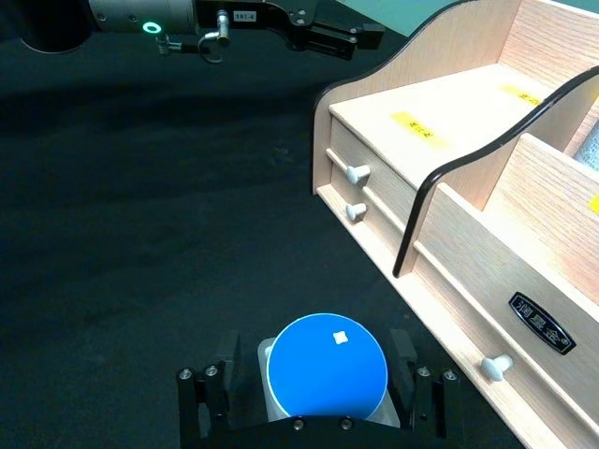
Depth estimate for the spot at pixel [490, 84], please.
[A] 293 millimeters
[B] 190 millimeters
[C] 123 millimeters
A
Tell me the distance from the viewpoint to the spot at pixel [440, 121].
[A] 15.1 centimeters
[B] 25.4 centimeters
B
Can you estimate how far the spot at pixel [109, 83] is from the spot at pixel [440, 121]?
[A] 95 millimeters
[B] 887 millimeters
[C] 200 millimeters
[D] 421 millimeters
D
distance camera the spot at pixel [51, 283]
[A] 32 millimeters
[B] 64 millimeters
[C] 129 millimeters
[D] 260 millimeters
D
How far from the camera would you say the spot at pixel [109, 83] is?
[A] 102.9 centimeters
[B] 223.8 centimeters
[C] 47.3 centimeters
C
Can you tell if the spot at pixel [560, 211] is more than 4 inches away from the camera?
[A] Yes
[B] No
A
